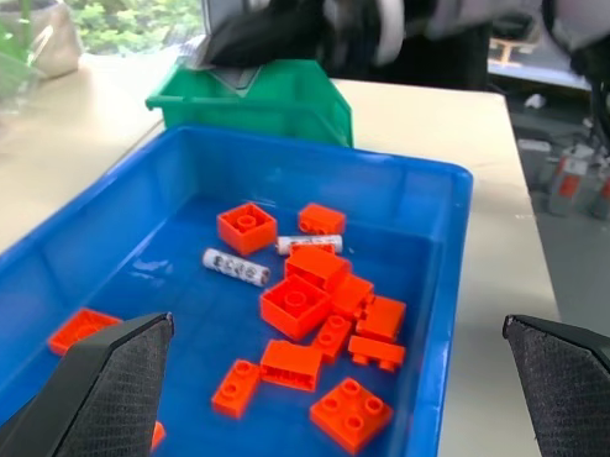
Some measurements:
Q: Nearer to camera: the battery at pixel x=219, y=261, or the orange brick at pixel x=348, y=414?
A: The orange brick.
